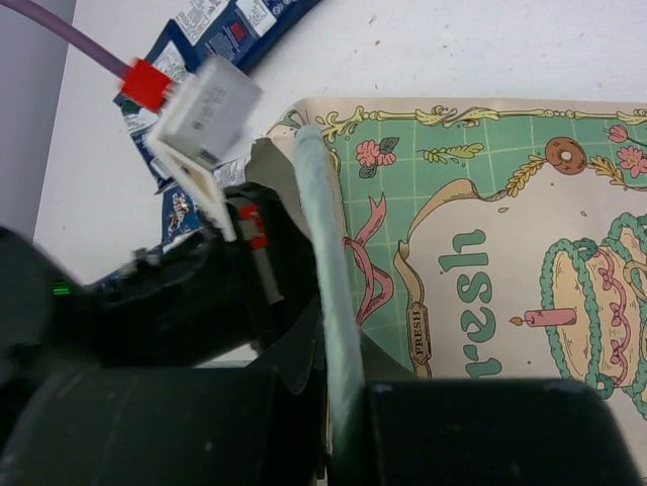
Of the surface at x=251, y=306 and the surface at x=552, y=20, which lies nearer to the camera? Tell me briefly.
The surface at x=251, y=306.
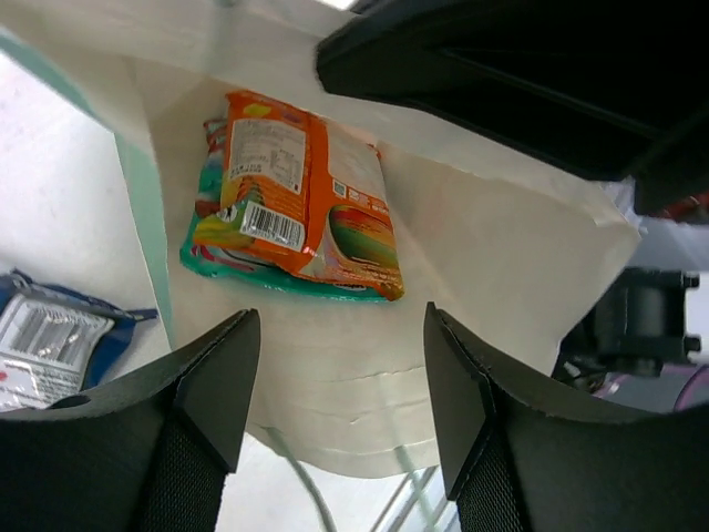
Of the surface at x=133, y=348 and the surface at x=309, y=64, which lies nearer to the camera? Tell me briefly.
The surface at x=309, y=64.
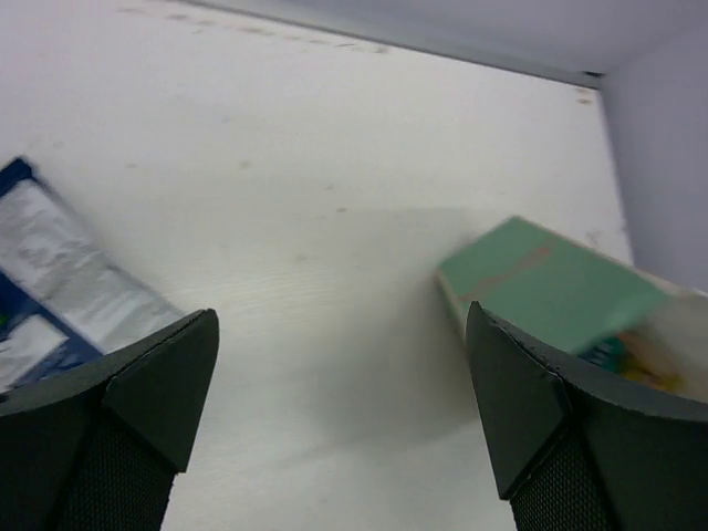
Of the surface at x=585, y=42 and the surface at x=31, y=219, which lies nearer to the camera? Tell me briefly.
The surface at x=31, y=219.
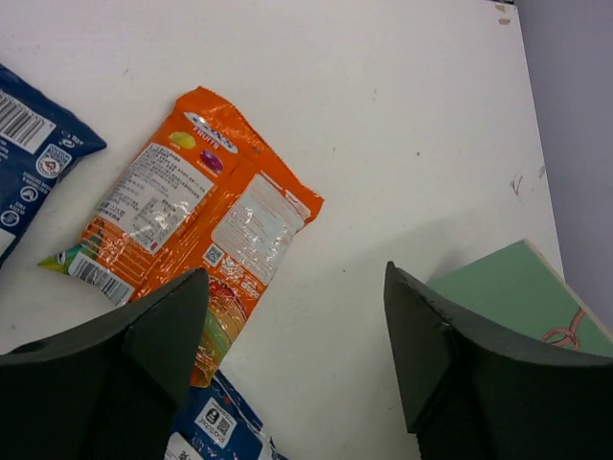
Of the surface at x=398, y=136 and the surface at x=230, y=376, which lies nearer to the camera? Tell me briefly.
The surface at x=230, y=376.
